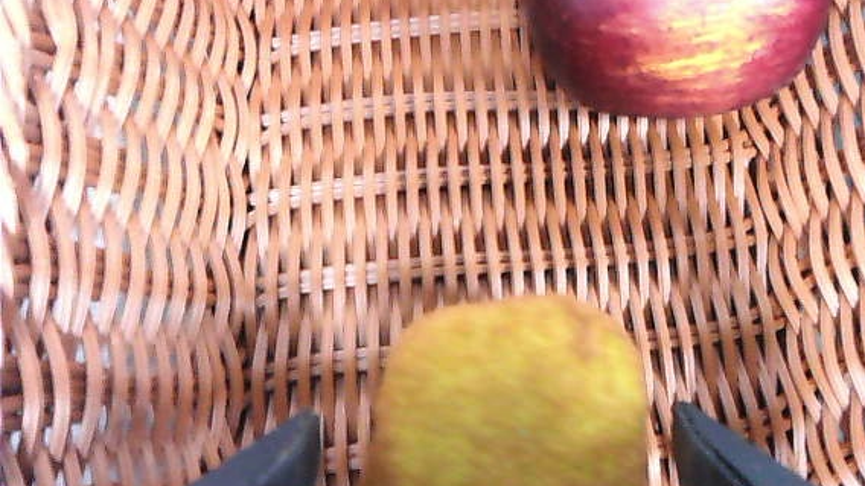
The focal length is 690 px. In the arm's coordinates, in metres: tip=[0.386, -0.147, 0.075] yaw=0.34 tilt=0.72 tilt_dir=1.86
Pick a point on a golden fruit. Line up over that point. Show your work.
Golden fruit: pixel (504, 466)
Spot straight below the gripper: (504, 426)
Gap right in the image ≈ -0.001 m
Gap up in the image ≈ -0.008 m
Image right, in the arm's axes = (cos(yaw), sin(yaw)) = (cos(0.34), sin(0.34)) = (0.943, 0.333)
Image up, in the arm's axes = (-sin(yaw), cos(yaw)) = (-0.333, 0.943)
Move = gap right · image right + gap up · image up = -0.001 · (0.943, 0.333) + (-0.008) · (-0.333, 0.943) = (0.002, -0.008) m
Goal = tip + move = (0.386, -0.147) + (0.002, -0.008) = (0.388, -0.155) m
Distance to move = √(0.002² + (-0.008)²) = 0.008 m
Lined up to begin with (within 0.02 m)? 0.008 < 0.02, so yes
